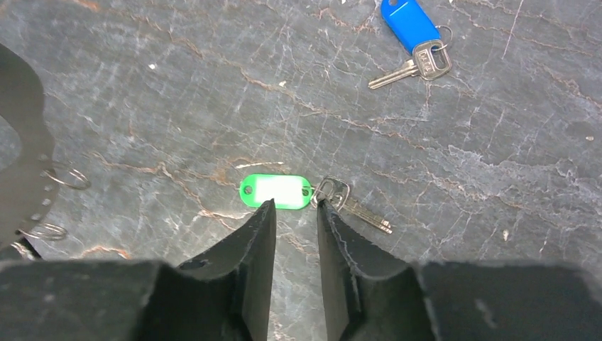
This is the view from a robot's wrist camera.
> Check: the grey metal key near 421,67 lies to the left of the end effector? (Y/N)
N
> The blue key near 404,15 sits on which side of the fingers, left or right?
right
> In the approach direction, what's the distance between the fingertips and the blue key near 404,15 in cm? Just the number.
12.2
